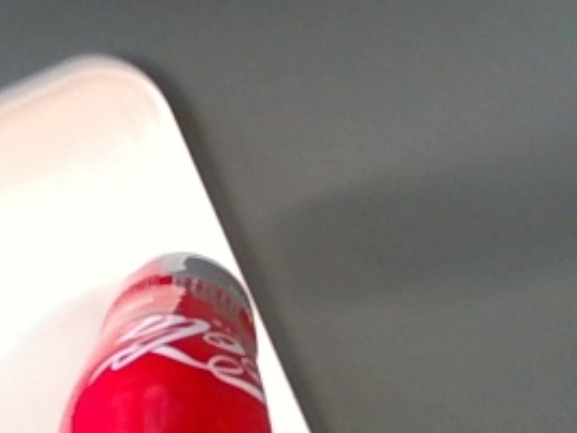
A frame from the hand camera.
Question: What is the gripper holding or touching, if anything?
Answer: Can't tell; no gripper is visible

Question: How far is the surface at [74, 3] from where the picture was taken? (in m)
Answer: 0.372

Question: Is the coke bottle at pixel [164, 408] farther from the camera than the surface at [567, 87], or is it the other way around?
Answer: surface at [567, 87]

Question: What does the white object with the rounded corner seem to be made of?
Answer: It looks like it is made of smooth plastic.

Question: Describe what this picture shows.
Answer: A red Coca-Cola container with white lettering is at the bottom of the view, over a white, round-cornered tray-like object on a plain dark grey surface.

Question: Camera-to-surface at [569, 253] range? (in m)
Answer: 0.401

